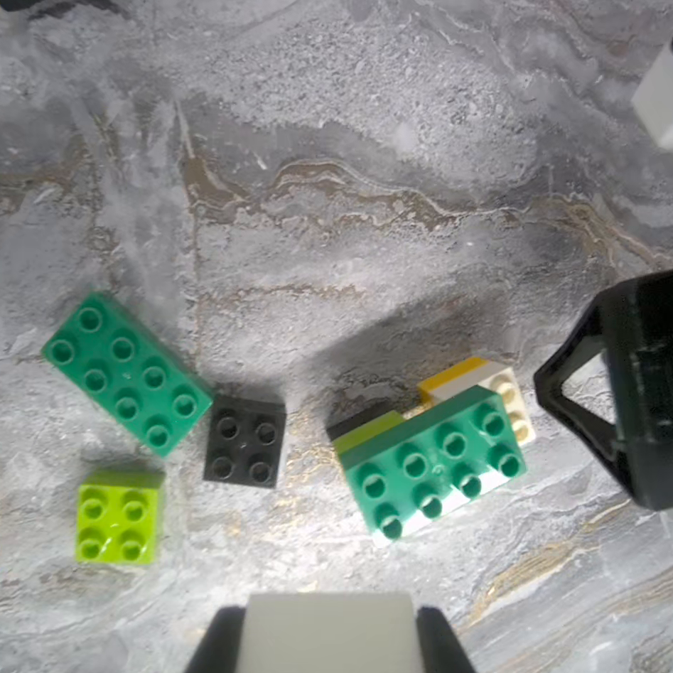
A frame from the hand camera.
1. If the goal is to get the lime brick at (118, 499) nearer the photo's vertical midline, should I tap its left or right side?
Left.
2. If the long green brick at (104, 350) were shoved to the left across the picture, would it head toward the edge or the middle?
The edge.
